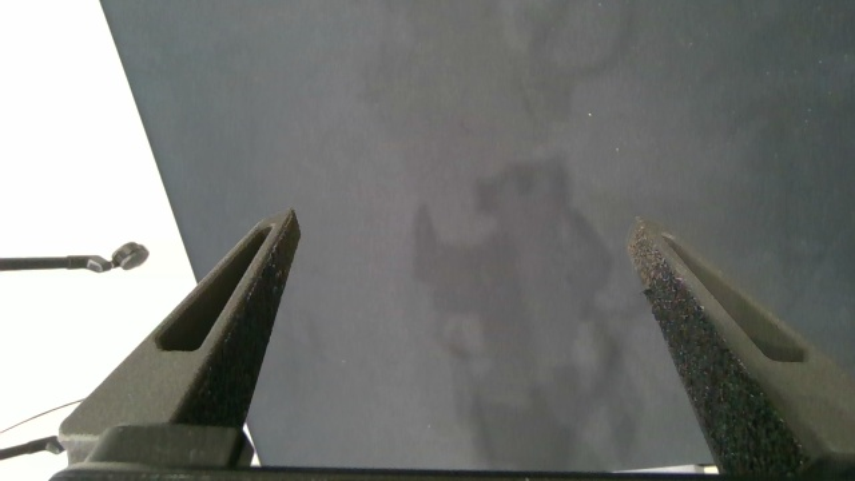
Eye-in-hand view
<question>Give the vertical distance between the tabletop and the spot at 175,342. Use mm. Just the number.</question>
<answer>238</answer>
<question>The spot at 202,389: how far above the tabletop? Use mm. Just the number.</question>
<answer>245</answer>
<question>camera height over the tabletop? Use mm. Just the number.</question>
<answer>301</answer>
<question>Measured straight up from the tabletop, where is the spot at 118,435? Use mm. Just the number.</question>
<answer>258</answer>
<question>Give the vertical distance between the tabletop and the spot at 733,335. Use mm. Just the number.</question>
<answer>213</answer>
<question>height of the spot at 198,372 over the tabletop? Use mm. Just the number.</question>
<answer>244</answer>
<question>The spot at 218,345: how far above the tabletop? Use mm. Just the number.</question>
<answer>238</answer>
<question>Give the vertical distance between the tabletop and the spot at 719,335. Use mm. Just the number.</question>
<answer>214</answer>
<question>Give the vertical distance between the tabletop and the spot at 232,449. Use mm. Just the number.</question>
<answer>254</answer>
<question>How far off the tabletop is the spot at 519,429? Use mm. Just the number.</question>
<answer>0</answer>
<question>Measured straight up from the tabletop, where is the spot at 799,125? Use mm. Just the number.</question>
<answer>0</answer>
